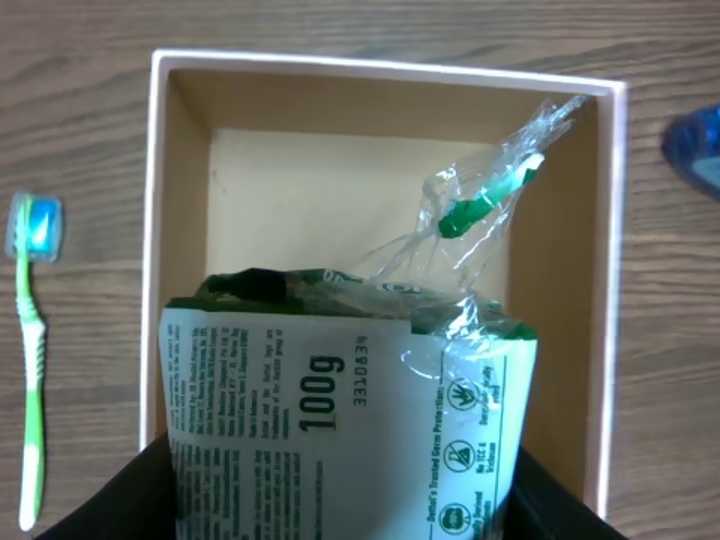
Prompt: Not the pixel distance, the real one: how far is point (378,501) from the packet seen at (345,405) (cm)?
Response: 1.5

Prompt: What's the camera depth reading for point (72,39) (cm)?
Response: 27.3

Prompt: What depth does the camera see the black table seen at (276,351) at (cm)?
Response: Not in frame.

